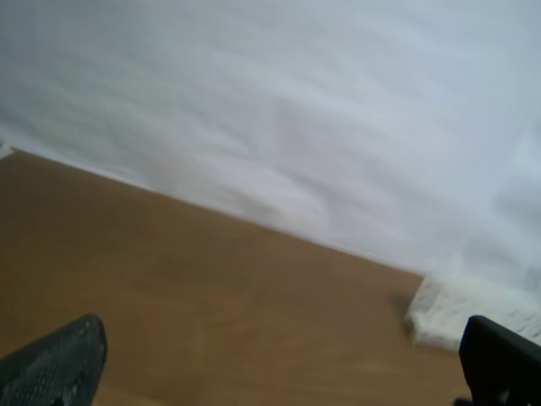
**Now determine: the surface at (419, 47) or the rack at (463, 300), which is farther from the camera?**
The surface at (419, 47).

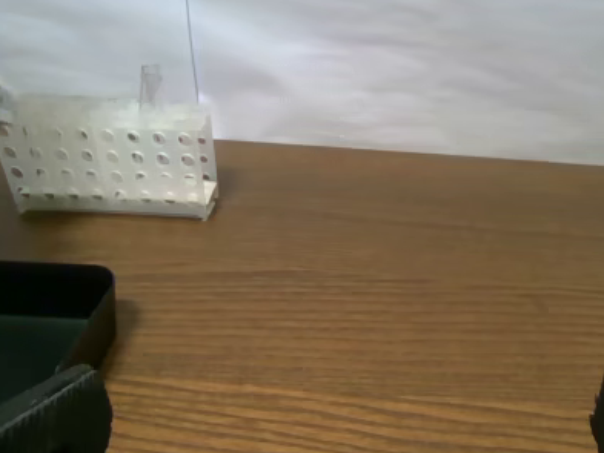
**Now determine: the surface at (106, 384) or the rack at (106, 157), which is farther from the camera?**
The rack at (106, 157).

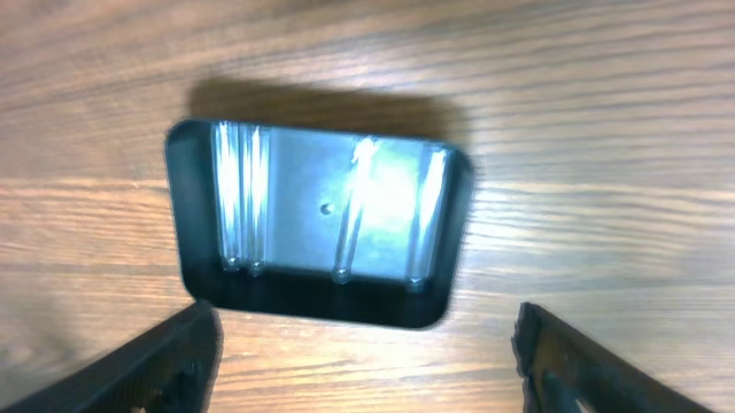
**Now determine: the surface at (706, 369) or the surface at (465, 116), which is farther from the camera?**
The surface at (706, 369).

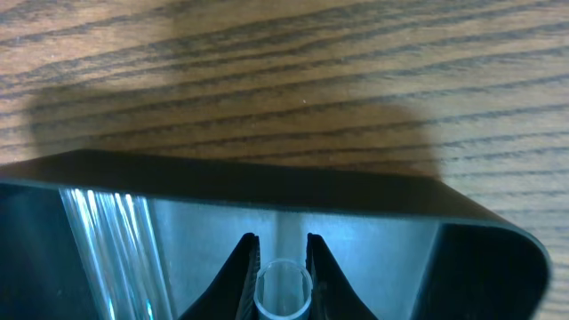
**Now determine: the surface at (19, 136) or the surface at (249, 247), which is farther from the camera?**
The surface at (19, 136).

